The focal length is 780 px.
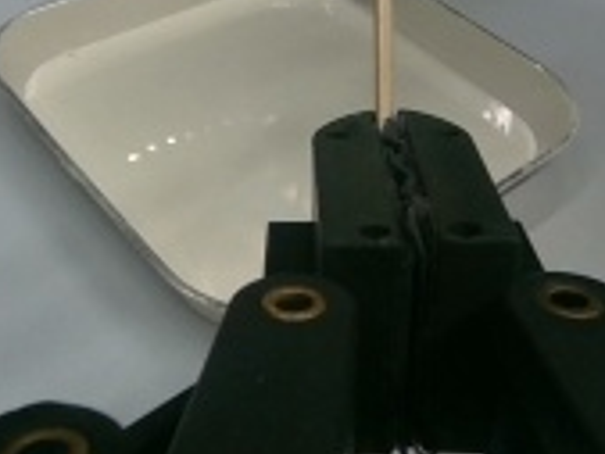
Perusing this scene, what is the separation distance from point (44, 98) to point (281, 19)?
9.5 cm

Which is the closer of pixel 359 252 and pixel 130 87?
pixel 359 252

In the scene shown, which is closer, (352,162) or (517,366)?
(517,366)

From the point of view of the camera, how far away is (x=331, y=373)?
65mm

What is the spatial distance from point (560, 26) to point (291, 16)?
4.39 inches

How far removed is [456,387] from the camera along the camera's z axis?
82 millimetres

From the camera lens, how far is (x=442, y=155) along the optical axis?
0.10 meters

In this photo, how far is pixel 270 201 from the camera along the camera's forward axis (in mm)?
232

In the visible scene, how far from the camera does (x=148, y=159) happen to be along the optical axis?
240 millimetres

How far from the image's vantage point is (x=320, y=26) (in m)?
0.29

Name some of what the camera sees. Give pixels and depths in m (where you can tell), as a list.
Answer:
- shallow white tray (87, 30): 0.271 m
- thin wooden skewer (381, 37)

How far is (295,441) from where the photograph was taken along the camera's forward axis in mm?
58

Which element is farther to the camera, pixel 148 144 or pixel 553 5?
pixel 553 5

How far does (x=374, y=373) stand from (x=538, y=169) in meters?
0.19

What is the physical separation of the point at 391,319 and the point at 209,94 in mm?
195

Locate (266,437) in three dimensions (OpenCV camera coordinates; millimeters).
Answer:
(-3, 15, 59)

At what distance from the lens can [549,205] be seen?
24.3cm

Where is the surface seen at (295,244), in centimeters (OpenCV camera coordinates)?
(-0.1, 0.2, 9.2)
